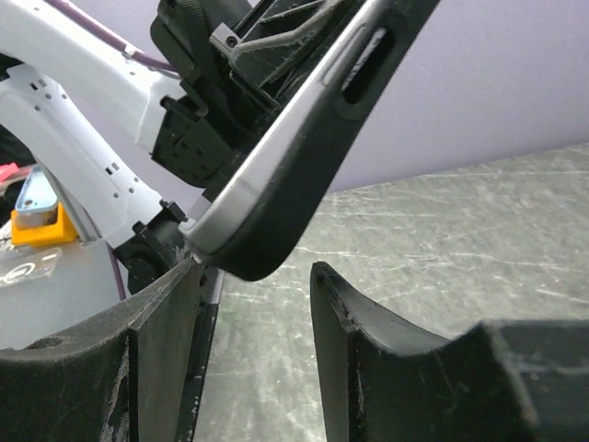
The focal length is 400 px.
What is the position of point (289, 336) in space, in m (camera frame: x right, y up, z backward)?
(-0.006, -0.130, -0.452)

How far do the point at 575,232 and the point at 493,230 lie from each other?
0.290 ft

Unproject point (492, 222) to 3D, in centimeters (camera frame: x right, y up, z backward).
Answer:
(26.7, -0.2, -55.4)

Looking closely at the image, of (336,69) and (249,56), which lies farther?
(249,56)

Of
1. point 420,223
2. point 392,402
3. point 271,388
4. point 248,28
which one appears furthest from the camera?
point 420,223

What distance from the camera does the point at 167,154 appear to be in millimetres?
328

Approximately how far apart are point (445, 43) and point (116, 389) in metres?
0.683

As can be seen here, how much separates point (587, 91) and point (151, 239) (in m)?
0.712

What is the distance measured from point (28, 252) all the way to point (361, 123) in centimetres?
87.5

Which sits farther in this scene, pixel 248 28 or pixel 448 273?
pixel 448 273

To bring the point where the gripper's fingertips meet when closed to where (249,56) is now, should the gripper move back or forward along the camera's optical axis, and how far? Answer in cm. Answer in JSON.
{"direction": "forward", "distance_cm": 3.0}

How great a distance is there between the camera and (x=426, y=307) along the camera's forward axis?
450mm

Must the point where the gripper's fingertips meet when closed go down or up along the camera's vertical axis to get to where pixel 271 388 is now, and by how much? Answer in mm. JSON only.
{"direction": "down", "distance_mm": 148}

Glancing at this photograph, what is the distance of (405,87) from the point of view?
0.654 m

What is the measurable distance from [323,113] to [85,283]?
2.155ft

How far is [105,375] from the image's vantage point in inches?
2.50

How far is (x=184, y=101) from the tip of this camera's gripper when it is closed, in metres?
0.212

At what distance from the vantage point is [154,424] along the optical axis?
0.297ft

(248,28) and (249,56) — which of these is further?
(248,28)

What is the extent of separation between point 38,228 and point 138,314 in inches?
31.60

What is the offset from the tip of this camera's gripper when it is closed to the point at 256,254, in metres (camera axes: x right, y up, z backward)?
(0.007, 0.011, 0.066)

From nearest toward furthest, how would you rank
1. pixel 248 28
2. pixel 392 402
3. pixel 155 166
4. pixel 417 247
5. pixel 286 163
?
pixel 392 402 < pixel 286 163 < pixel 248 28 < pixel 417 247 < pixel 155 166

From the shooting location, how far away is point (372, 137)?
0.696 metres

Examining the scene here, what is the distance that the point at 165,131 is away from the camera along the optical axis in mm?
319

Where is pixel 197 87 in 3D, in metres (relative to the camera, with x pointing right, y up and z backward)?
(-0.074, 0.101, -0.298)

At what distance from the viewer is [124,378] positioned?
72 mm

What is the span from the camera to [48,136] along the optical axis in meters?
0.372
